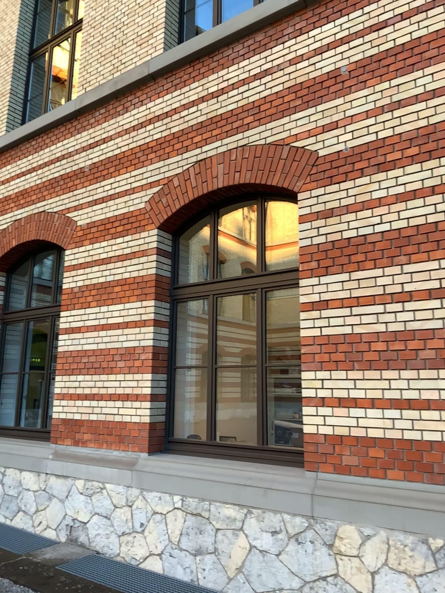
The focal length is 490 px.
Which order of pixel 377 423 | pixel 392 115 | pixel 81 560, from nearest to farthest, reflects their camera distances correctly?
1. pixel 377 423
2. pixel 392 115
3. pixel 81 560

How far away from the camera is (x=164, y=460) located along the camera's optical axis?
464cm

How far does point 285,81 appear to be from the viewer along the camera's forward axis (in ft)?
15.4

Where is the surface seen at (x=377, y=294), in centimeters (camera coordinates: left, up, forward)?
(-120, -3, 378)

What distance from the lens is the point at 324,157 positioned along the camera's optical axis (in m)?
4.26

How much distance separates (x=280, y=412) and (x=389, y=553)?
4.70ft

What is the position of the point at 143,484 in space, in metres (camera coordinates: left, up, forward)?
(0.73, -1.83, 4.65)

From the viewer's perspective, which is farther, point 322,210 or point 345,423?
point 322,210

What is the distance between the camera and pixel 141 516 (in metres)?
4.58

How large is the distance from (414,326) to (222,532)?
2307mm

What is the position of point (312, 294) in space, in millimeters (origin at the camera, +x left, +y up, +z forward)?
(-760, -34, 4098)

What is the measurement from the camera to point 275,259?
15.5 ft

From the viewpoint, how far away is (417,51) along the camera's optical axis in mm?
3910

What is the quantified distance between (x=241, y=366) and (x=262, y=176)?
183cm

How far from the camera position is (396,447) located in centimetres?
351

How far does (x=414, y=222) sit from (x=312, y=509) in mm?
2292

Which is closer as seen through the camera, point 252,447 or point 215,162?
point 252,447

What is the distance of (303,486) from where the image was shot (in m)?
3.76

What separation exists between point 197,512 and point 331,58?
4198 mm

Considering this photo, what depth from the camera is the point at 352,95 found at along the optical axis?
166 inches

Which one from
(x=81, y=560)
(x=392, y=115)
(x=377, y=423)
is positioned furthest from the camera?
(x=81, y=560)

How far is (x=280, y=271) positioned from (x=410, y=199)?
1.36 meters

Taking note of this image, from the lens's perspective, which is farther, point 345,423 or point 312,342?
point 312,342
